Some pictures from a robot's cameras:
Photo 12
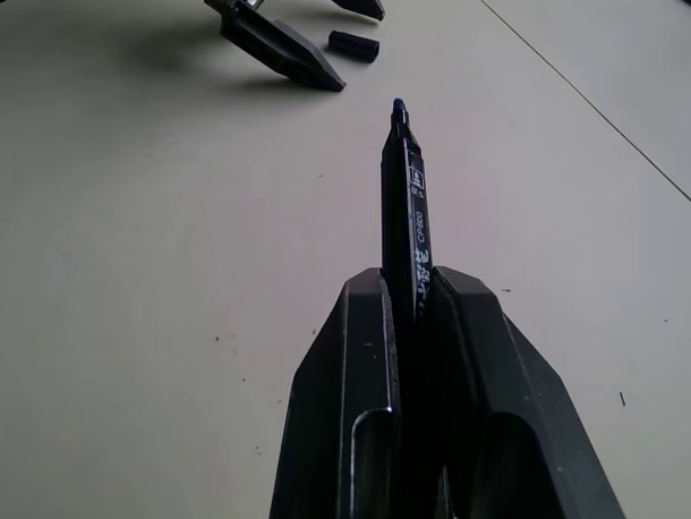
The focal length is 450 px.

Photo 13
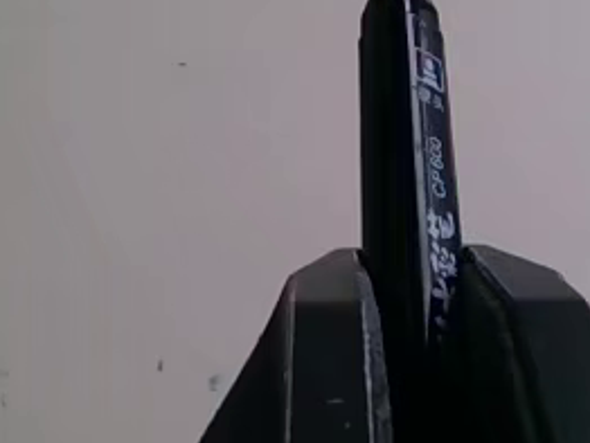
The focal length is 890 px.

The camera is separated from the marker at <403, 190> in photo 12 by 10.1 cm.
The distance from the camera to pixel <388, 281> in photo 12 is 9.1 cm.
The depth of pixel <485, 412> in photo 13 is 6.9 cm.
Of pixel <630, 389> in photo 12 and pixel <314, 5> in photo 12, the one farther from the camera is pixel <314, 5> in photo 12.
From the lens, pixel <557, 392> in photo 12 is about 6.2 cm away.
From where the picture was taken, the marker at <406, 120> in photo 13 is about 9.7 cm away.
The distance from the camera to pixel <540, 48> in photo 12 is 32.6 cm.
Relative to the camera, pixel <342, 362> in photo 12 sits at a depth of 6.3 cm.
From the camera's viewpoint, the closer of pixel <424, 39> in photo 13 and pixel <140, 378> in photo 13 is pixel <424, 39> in photo 13.
